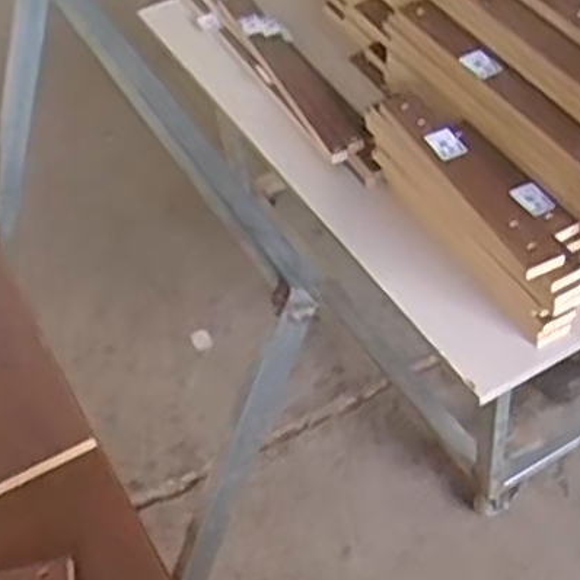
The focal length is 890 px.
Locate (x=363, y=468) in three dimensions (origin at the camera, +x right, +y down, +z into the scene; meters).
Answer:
(0.151, 0.368, 1.813)

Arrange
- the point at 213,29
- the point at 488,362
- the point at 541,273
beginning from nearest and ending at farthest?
the point at 541,273, the point at 488,362, the point at 213,29

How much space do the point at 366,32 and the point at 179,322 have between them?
89.0 centimetres

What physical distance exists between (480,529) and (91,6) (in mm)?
1120

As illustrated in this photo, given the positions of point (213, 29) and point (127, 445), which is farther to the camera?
point (127, 445)

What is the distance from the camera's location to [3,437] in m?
1.293

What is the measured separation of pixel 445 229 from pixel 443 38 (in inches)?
10.84

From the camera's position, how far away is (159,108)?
4.078 ft

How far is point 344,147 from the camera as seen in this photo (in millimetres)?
1475

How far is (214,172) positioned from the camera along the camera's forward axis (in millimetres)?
1158

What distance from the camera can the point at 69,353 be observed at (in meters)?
2.152

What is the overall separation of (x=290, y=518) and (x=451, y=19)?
95.1cm

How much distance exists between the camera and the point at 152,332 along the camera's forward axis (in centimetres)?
218.5

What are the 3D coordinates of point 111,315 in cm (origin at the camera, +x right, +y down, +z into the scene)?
(-41.4, 6.4, 216.1)

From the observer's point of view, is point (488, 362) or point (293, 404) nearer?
point (488, 362)

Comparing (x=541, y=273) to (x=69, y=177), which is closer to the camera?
(x=541, y=273)

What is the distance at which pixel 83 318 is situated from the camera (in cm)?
215.5

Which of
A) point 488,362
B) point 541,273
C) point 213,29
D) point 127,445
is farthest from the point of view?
point 127,445

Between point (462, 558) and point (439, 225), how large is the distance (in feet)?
2.271

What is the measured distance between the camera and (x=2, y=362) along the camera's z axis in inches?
53.36

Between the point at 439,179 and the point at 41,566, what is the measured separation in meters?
0.730

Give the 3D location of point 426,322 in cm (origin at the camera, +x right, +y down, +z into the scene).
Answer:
(19.9, 4.8, 129.5)

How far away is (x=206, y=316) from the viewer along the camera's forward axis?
85.38 inches
